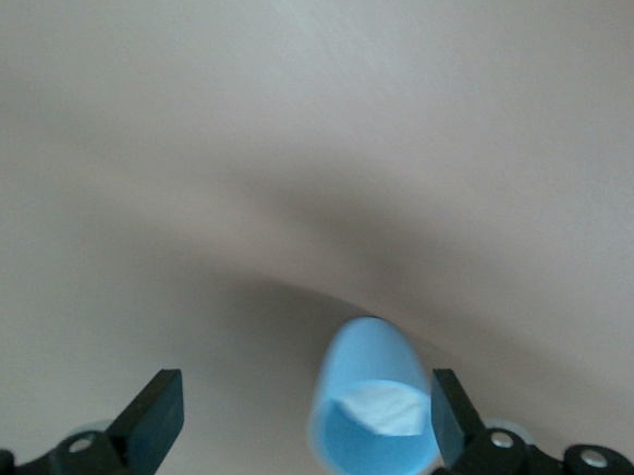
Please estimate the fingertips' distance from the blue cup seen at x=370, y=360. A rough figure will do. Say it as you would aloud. five inches
